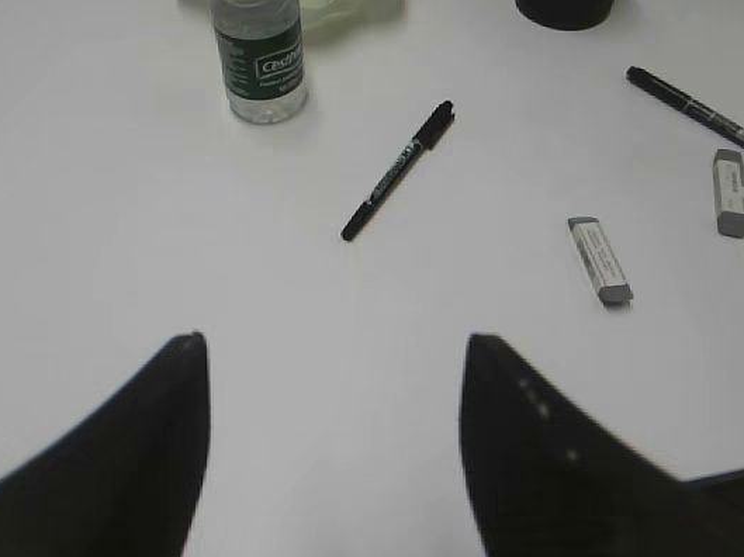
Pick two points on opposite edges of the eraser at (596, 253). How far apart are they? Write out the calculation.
True span ≈ 6.0 cm
Edges: (579, 217), (619, 303)
Span in pixels = √((619 − 579)² + (303 − 217)²) = 95 px
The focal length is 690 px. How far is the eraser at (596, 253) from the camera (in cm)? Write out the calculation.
Depth = focal length × true span ÷ span in pixels = 690 × 6.0 ÷ 95 = 43.6 cm
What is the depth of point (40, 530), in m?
0.065
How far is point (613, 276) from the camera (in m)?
0.403
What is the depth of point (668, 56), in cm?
54.2
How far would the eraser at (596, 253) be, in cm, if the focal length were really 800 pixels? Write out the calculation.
Depth = focal length × true span ÷ span in pixels = 800 × 6.0 ÷ 95 = 50.5 cm
